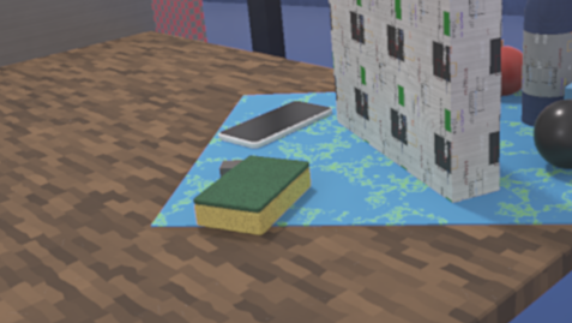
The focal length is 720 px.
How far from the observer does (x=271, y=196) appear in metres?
0.686

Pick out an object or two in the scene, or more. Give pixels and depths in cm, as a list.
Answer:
- bottle [548,29]: 80.9 cm
- phone [275,124]: 93.4 cm

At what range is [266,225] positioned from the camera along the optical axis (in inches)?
26.84

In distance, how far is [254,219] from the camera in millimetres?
671

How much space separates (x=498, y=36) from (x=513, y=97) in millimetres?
337

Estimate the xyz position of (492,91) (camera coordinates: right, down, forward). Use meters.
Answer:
(0.195, -0.066, 0.672)

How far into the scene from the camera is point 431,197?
28.20 inches

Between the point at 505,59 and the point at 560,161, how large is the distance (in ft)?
0.846

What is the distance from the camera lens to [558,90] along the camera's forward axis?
0.836m

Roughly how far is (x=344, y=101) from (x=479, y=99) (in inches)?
10.18

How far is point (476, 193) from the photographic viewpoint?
70.7 centimetres

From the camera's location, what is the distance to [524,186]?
0.718 meters

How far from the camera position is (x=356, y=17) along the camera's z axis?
2.675 ft

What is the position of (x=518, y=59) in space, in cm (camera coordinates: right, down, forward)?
(31.0, -13.5, 94.2)
